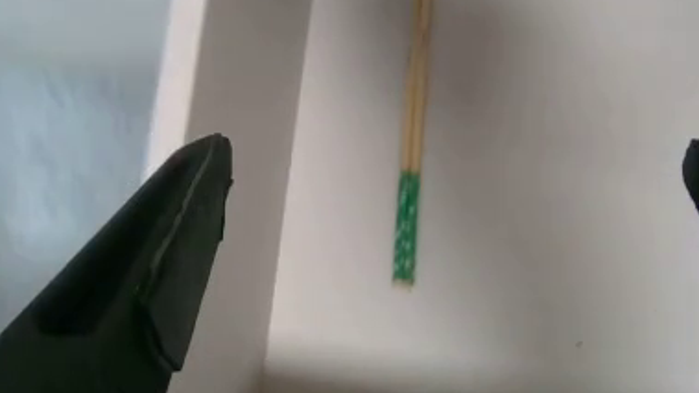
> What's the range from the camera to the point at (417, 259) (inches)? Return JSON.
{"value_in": 16}
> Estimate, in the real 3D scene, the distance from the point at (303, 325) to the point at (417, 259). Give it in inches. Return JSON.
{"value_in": 3}
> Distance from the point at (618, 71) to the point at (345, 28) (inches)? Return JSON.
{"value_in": 7}
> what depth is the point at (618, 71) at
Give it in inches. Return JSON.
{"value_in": 15}
